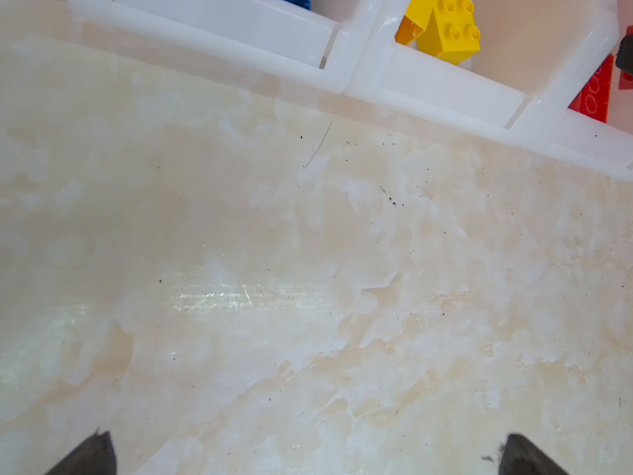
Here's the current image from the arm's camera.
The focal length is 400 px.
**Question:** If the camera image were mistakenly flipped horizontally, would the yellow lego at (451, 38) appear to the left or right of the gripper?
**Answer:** left

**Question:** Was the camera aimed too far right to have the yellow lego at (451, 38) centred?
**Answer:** no

